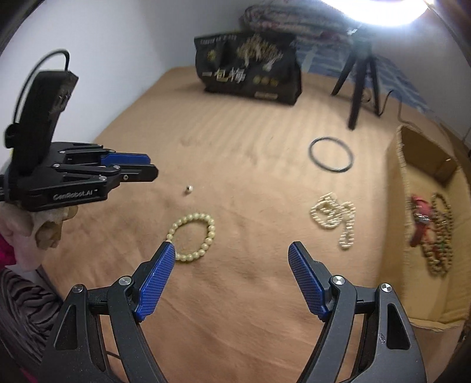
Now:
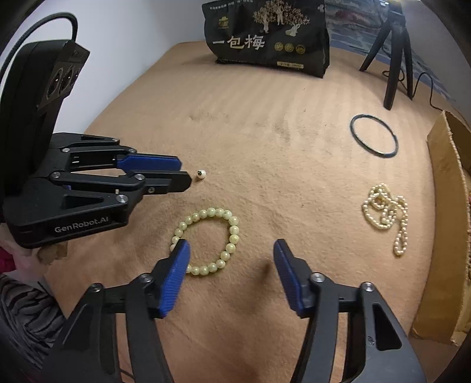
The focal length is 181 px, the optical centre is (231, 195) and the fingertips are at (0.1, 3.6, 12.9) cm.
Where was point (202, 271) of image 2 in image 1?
[189, 258]
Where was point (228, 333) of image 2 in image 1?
[207, 304]
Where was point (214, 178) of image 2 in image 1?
[198, 191]
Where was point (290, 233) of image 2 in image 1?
[251, 231]
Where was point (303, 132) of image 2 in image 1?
[268, 156]
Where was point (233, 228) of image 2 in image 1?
[211, 227]
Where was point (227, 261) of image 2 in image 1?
[206, 250]
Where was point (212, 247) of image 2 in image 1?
[196, 240]
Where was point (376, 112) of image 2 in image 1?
[337, 134]
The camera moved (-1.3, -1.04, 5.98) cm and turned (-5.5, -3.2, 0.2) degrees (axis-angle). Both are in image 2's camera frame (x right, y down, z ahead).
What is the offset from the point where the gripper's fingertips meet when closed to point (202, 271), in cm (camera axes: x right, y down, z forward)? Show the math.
In image 1: (189, 258)
Lens distortion: small
Corrected for the turn = (189, 258) rotated by (5.5, 3.2, -0.2) degrees = (201, 239)
Shift in y = 239 - 271 = -32 px
Pixels from centre = 239 - 195 = 44 px
Depth = (focal length * move down - pixels from centre * move ahead) / shift = (181 * (-1.04) - 44 * 5.98) / (-32) = (-188.24 - 263.12) / (-32) = -451.36 / (-32) = 14.1 cm
Right of the camera ≈ -2.4 cm
Down from the camera ≈ 6.3 cm
Offset = (right, down, depth) - fingertips = (-2.4, 6.3, 14.1) - (0.1, 3.6, 12.9) = (-2.5, 2.7, 1.2) cm
Would the fingertips close on that exact spot? no
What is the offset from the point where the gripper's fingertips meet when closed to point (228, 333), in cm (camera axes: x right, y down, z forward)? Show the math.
In image 1: (207, 304)
Lens distortion: too large to triangulate
Depth ≈ 11.1 cm
Right of the camera ≈ -0.2 cm
Down from the camera ≈ 10.7 cm
Offset = (right, down, depth) - fingertips = (-0.2, 10.7, 11.1) - (0.1, 3.6, 12.9) = (-0.3, 7.1, -1.8) cm
Would the fingertips close on that exact spot? no
